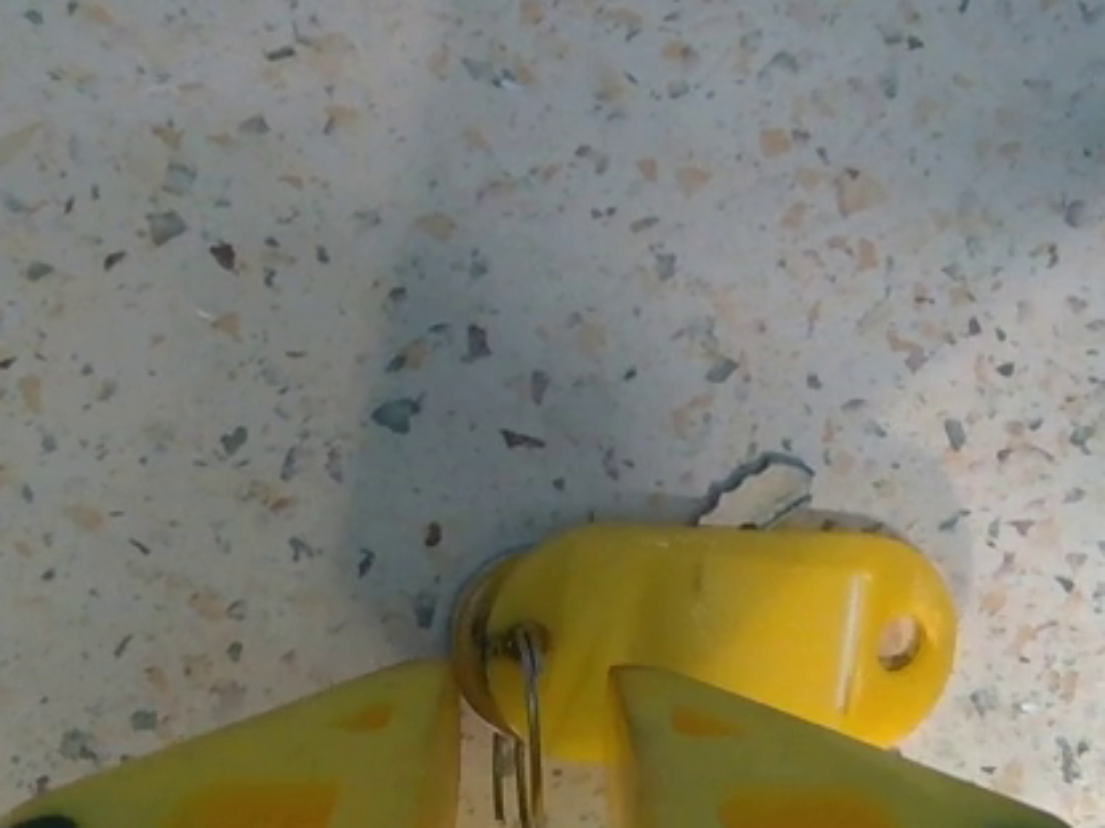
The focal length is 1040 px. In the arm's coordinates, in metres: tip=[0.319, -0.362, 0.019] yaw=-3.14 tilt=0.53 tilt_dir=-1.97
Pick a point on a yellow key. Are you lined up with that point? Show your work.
Yellow key: pixel (733, 621)
Spot straight below the gripper: (530, 715)
Gap right in the image ≈ 0.020 m
Gap up in the image ≈ 0.008 m
Image right, in the arm's axes = (cos(yaw), sin(yaw)) = (cos(-3.14), sin(-3.14)) = (-1.000, -0.002)
Image up, in the arm's axes = (-sin(yaw), cos(yaw)) = (0.002, -1.000)
Move = gap right * image right + gap up * image up = 0.020 * (-1.000, -0.002) + 0.008 * (0.002, -1.000) = (-0.020, -0.008) m
New position = tip + move = (0.319, -0.362) + (-0.020, -0.008) = (0.299, -0.370) m
Distance to move = sqrt((-0.020)^2 + (-0.008)^2) = 0.022 m
Lined up (within 0.02 m)? 0.022 >= 0.02, so no
